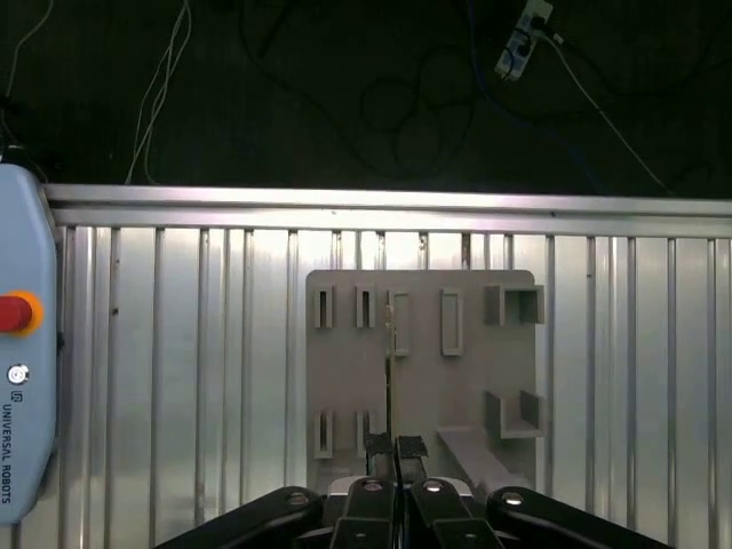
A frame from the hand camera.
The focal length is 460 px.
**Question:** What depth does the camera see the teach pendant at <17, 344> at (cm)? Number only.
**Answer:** 36.6

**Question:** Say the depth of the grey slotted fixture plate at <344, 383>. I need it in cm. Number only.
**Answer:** 40.3

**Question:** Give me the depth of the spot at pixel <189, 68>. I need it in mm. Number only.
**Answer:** 1237

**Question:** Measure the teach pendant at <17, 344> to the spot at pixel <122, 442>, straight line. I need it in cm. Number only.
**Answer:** 11.9

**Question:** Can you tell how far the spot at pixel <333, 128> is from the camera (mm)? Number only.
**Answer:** 1245

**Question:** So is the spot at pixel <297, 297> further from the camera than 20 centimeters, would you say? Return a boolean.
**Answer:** true

